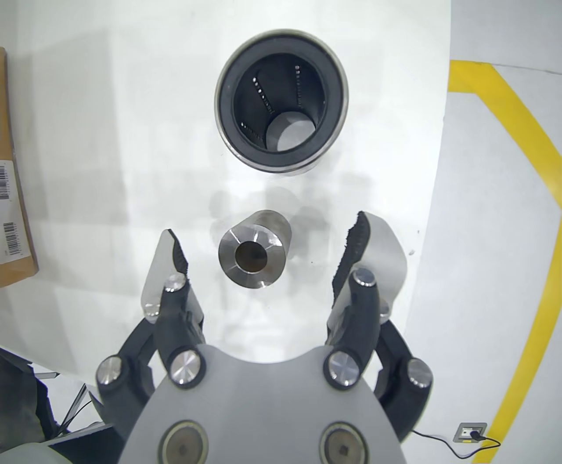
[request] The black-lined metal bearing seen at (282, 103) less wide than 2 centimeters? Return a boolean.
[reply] False
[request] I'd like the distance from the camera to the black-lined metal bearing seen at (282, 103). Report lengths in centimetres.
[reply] 12.2
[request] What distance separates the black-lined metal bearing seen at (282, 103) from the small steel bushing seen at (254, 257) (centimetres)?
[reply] 9.2
